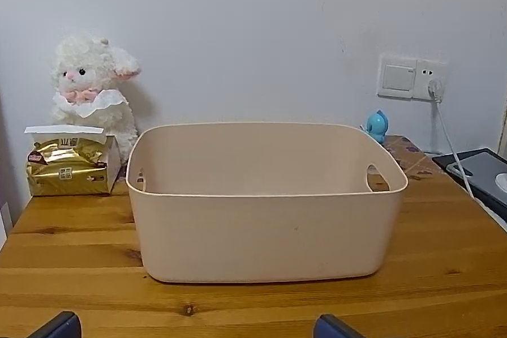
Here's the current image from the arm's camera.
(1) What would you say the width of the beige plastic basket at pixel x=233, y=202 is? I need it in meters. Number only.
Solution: 0.265
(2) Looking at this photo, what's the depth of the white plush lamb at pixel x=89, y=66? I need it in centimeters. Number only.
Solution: 66.0
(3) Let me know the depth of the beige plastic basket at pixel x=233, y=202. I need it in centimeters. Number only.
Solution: 37.9
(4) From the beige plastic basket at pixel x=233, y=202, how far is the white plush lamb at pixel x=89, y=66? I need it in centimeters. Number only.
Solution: 42.6
